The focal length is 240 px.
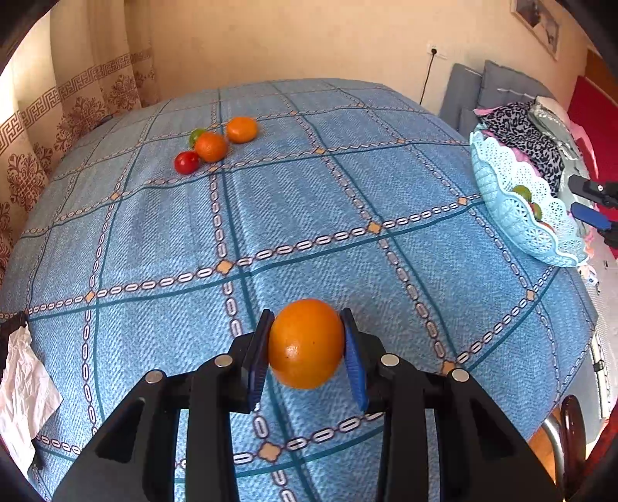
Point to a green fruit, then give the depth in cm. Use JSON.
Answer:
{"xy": [196, 135], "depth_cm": 24.5}

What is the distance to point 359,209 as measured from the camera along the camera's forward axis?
21.1 centimetres

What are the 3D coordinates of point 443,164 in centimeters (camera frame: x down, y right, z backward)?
(-12.2, 18.3, -26.4)

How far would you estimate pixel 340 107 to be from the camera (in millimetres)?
349

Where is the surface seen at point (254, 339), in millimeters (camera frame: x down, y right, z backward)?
(35, -22, -94)

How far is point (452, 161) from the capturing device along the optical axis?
0.895ft

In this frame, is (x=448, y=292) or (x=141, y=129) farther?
(x=141, y=129)

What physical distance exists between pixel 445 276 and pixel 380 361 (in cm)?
13.1

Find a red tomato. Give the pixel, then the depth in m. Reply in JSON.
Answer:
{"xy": [185, 161], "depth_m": 0.218}

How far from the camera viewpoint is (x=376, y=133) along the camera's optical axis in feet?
1.00

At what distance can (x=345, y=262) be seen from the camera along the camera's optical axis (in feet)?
0.58

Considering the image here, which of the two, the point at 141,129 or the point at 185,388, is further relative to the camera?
the point at 141,129

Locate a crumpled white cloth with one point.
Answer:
(23, 385)

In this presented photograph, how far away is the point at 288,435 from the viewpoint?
0.10m

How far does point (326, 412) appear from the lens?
0.11 metres

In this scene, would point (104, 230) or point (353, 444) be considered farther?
point (104, 230)

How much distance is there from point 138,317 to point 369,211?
8.30 inches

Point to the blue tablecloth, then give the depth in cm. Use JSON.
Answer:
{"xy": [347, 216], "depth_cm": 20.5}

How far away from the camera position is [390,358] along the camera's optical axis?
0.08 m

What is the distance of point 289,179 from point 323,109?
21.3cm

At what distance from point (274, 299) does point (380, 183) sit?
0.548ft
